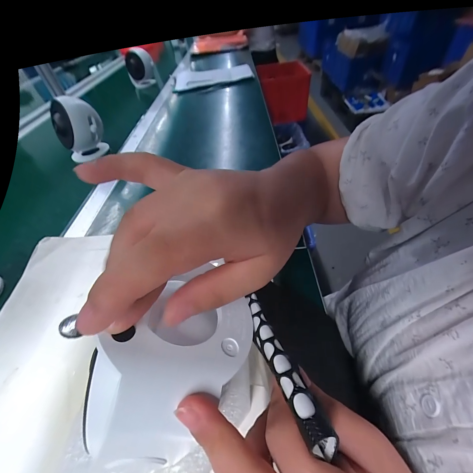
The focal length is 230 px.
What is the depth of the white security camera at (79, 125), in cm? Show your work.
Edges: (65, 94), (89, 161)
True size ≈ 16.8 cm
Apparent size = √((89 − 65)² + (161 − 94)²) = 71 px
Depth = focal length × true size ÷ apparent size = 230 × 16.8 ÷ 71 = 54.4 cm
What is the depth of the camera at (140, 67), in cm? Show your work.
Edges: (134, 47), (147, 87)
True size ≈ 17.4 cm
Apparent size = √((147 − 134)² + (87 − 47)²) = 42 px
Depth = focal length × true size ÷ apparent size = 230 × 17.4 ÷ 42 = 95.3 cm
